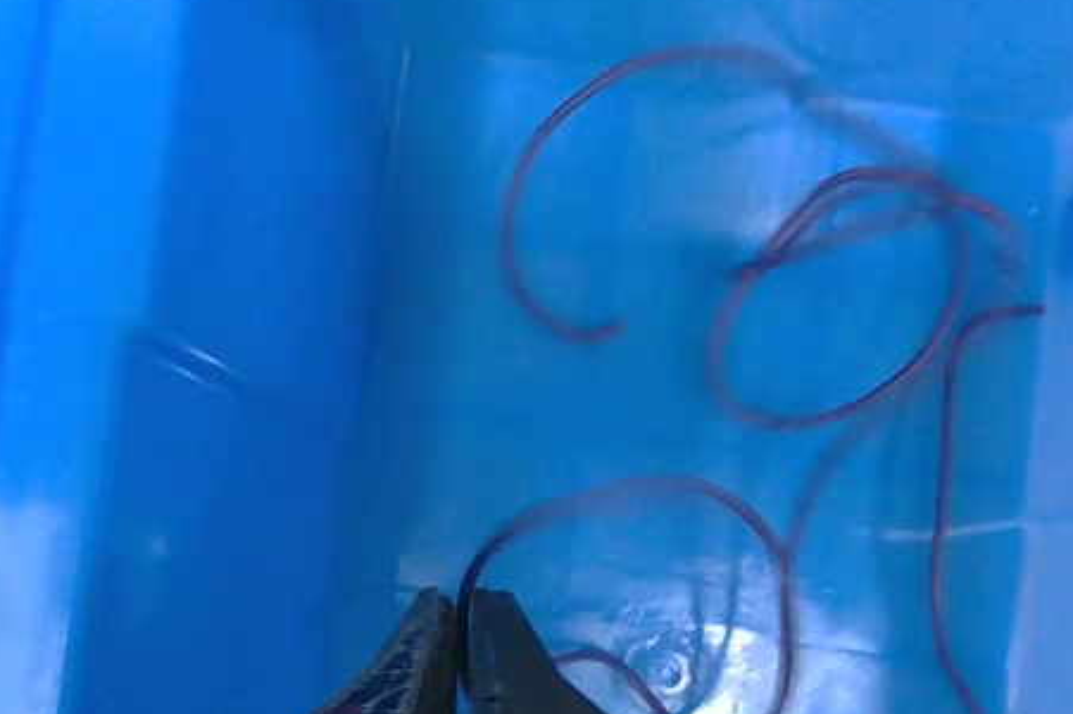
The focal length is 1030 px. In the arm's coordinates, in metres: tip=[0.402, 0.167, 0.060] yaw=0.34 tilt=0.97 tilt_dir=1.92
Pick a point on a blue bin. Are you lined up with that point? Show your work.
Blue bin: pixel (29, 381)
Going straight down, the gripper lands at: (475, 601)
Offset right in the picture ~ -0.034 m
Offset up in the picture ~ 0.021 m
Picture right, in the arm's axes = (cos(yaw), sin(yaw)) = (cos(0.34), sin(0.34)) = (0.943, 0.333)
Picture up, in the arm's axes = (-sin(yaw), cos(yaw)) = (-0.333, 0.943)
Move = offset right * picture right + offset up * picture up = -0.034 * (0.943, 0.333) + 0.021 * (-0.333, 0.943) = (-0.039, 0.008) m
Goal = tip + move = (0.402, 0.167) + (-0.039, 0.008) = (0.363, 0.175) m
Distance to move = sqrt((-0.039)**2 + 0.008**2) = 0.040 m
Lined up (within 0.02 m)? 0.040 >= 0.02, so no
